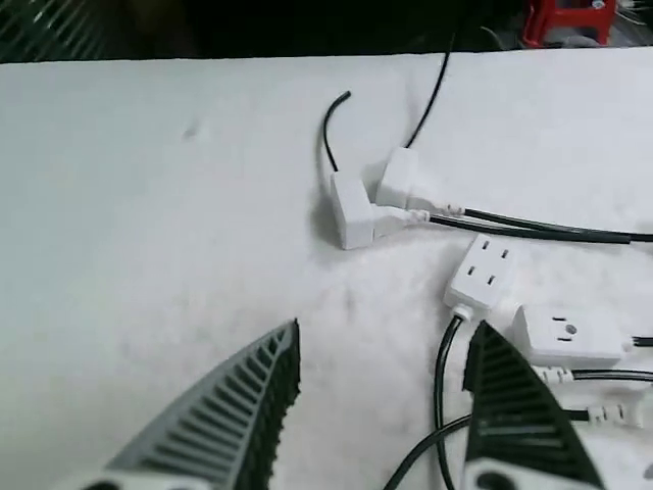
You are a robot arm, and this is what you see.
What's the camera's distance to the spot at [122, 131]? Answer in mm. ~401 mm
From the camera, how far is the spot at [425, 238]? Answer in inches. ~12 in
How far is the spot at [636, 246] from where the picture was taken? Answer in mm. ~298 mm
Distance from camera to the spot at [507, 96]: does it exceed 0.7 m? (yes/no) No
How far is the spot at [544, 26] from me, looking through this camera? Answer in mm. ~1568 mm
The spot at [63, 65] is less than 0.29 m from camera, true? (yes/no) No
